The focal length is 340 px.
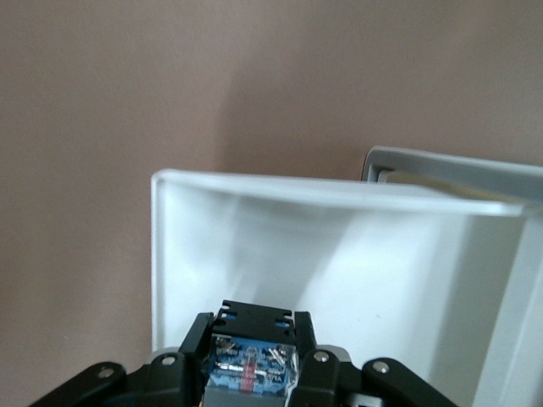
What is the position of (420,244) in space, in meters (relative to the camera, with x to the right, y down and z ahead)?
(0.085, 0.023, 0.190)

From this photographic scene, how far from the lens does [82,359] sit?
276 millimetres

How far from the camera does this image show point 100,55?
0.742 ft

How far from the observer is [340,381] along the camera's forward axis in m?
0.11

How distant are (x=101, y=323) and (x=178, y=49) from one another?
0.22 m

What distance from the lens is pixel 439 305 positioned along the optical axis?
198mm

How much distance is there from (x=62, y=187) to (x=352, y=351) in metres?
0.23

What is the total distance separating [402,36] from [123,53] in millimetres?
201

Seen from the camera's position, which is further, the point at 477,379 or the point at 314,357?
the point at 477,379

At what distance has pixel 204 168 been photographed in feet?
0.83

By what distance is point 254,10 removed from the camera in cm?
23.3

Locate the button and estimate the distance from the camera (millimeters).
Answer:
(254, 366), 123 millimeters

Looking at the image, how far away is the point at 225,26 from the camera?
0.23m

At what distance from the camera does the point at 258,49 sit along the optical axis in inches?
9.42

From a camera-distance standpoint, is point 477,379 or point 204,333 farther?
point 477,379

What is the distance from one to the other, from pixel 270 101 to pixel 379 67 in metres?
0.09

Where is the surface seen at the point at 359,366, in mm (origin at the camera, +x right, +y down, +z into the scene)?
(56, 103, 210)

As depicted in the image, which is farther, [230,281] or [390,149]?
[390,149]
